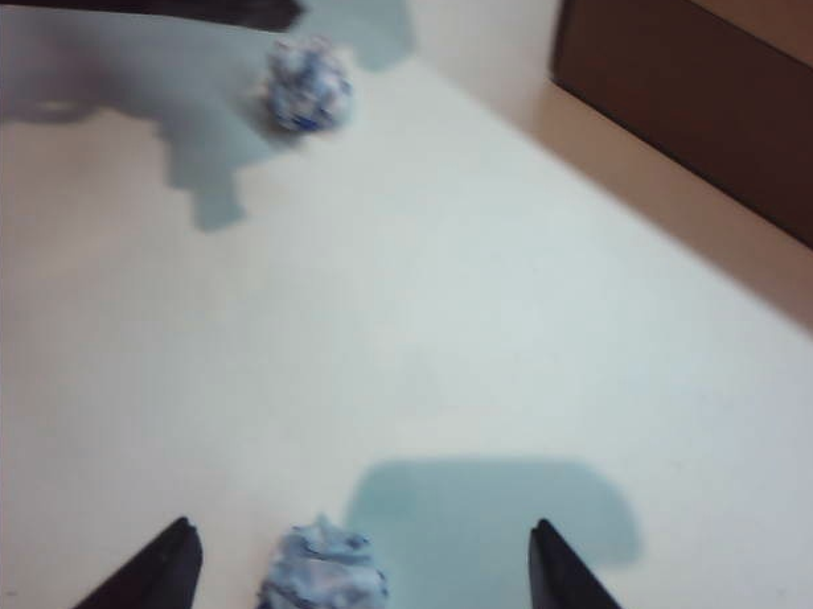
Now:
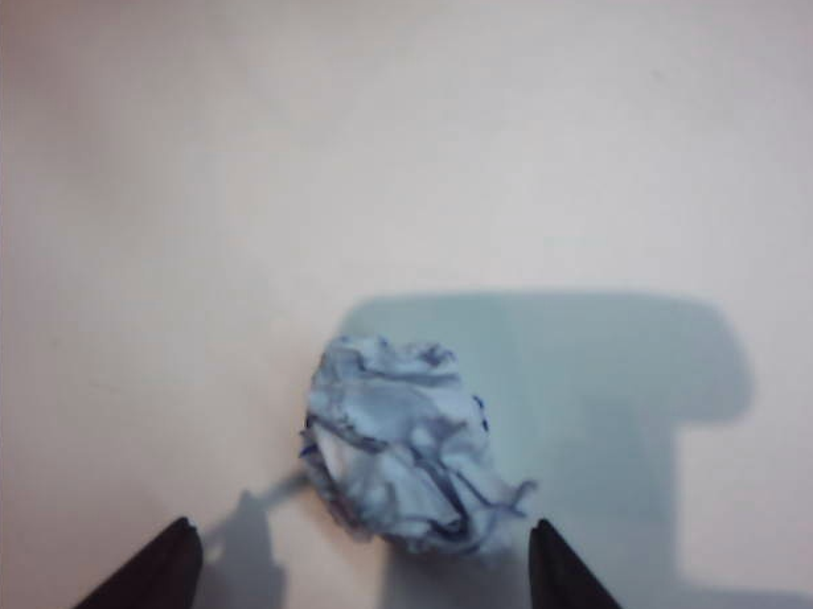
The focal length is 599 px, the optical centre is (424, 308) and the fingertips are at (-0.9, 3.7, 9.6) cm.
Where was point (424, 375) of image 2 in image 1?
[347, 555]
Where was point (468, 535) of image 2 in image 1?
out of view
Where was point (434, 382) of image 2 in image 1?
[353, 560]
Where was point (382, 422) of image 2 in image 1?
[315, 588]
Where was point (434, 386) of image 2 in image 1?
[353, 564]
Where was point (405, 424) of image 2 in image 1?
[330, 591]
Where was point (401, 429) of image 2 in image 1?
[327, 594]
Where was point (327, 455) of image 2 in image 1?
out of view
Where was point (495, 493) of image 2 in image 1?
out of view
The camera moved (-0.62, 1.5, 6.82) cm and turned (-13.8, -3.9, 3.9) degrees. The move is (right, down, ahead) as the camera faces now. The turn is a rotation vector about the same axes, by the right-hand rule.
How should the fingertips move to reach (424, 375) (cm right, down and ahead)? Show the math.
Match in image 1: (347, 555)
Lens distortion: small, but the shift is too small to rely on once the turn is undone
Depth by eye ≈ 10.8 cm
Right of the camera = (x - centre x) * depth / focal length = (424 - 424) * 10.8 / 599 = 0.0 cm
Down from the camera = (y - centre y) * depth / focal length = (375 - 308) * 10.8 / 599 = 1.2 cm
Offset = (right, down, depth) - fingertips = (0.0, 1.2, 10.8) - (-0.9, 3.7, 9.6) = (0.9, -2.5, 1.2) cm
Between the fingers? no
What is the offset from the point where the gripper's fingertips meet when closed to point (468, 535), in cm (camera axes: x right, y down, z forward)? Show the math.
Match in image 1: out of view, so can't triangulate
Depth by eye ≈ 9.1 cm
Right of the camera = (x - centre x) * depth / focal length = (468 - 424) * 9.1 / 599 = 0.7 cm
Down from the camera = (y - centre y) * depth / focal length = (535 - 308) * 9.1 / 599 = 3.4 cm
Offset = (right, down, depth) - fingertips = (0.7, 3.4, 9.1) - (-0.9, 3.7, 9.6) = (1.6, -0.3, -0.5) cm
Between the fingers? yes
